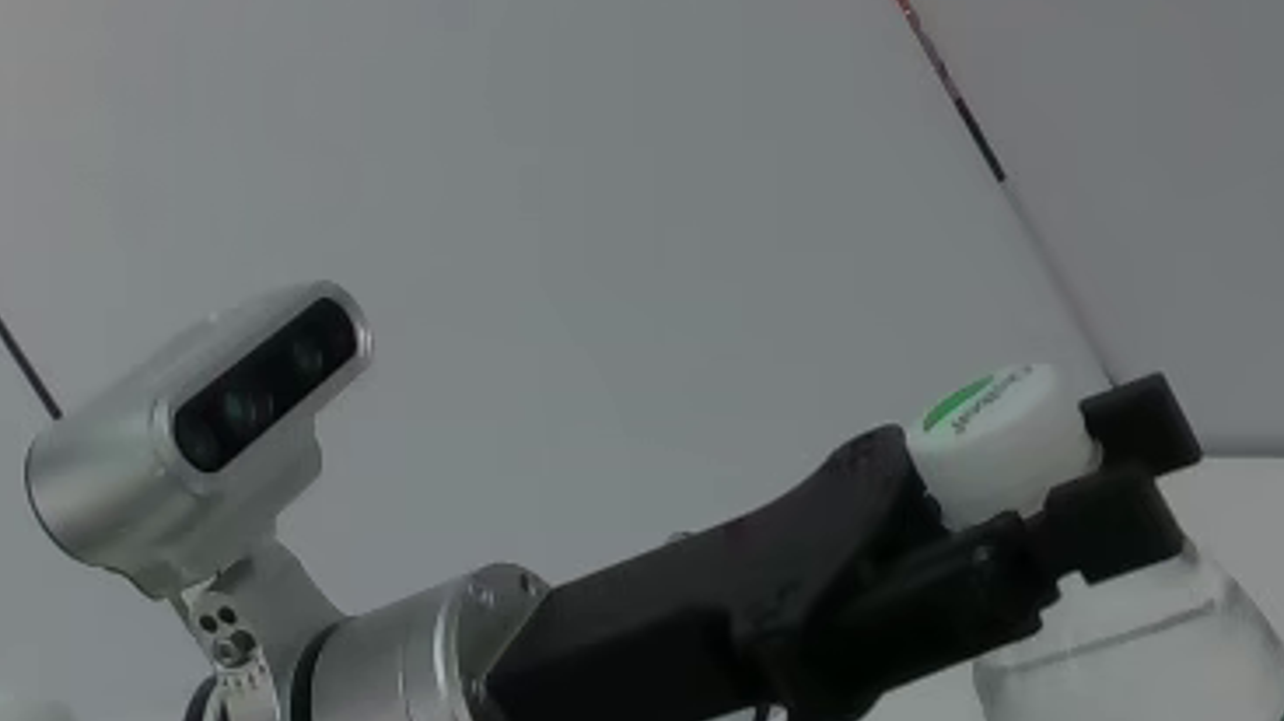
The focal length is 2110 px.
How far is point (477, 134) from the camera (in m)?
0.891
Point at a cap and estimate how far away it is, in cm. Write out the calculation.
Pixel: (1002, 439)
Edges: (925, 484), (1075, 409)
Size in the image = √((1075 - 925)² + (484 - 409)²) = 168 px
Actual size ≈ 3.2 cm
Distance = focal length · actual size / size in the image = 2110 · 3.2 / 168 = 40.2 cm
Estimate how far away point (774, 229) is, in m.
0.927
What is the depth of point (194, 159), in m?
0.860
